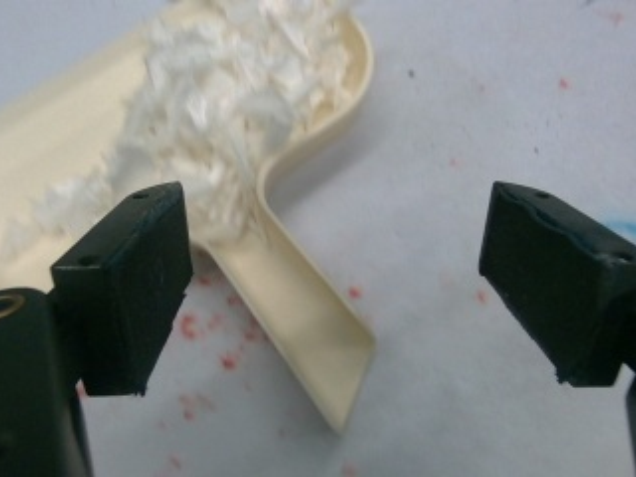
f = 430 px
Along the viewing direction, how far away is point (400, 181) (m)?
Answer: roughly 0.170 m
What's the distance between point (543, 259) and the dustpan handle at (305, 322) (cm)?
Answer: roughly 8.7 cm
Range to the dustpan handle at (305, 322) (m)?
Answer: roughly 0.154 m
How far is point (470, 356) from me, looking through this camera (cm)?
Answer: roughly 14.9 cm
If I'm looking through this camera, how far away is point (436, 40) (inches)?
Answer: roughly 7.5 in
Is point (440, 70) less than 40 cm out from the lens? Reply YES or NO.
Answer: YES
